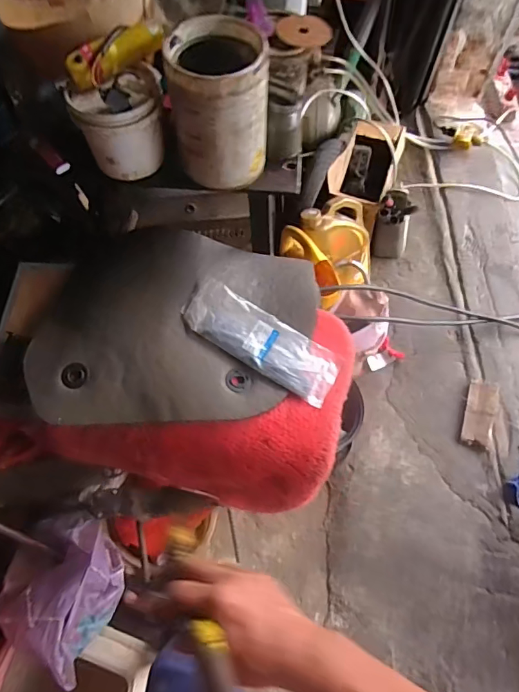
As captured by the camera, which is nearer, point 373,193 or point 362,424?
point 362,424

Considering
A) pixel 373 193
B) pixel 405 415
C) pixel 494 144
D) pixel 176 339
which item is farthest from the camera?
pixel 494 144

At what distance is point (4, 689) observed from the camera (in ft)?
3.32

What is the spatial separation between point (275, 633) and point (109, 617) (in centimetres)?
79.7

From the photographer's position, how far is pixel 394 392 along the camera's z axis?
4.353 feet

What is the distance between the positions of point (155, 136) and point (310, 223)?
0.66 metres

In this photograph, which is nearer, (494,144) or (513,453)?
(513,453)

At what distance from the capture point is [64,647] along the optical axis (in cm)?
87.0

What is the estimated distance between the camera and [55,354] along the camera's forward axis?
2.413 ft

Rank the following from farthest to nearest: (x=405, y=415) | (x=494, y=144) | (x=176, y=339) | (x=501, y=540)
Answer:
(x=494, y=144) > (x=405, y=415) > (x=501, y=540) > (x=176, y=339)

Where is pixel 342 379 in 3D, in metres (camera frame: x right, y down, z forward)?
(0.137, 0.054, 0.785)

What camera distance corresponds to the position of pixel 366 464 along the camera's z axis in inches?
49.61

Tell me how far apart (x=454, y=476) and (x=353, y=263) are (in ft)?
2.07

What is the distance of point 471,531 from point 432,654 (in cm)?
28.0

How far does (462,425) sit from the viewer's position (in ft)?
4.06

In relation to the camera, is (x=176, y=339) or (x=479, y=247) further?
(x=479, y=247)

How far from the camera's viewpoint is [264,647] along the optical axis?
14.13 inches

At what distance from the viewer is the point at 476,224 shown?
151.0cm

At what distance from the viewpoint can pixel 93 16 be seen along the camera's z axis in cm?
63.5

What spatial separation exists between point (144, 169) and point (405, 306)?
920 mm

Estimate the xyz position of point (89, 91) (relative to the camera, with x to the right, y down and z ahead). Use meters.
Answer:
(-0.235, -0.352, 0.661)

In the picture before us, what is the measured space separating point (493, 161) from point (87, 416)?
1.56m

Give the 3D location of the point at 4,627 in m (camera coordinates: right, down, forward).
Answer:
(-0.472, 0.520, 0.884)
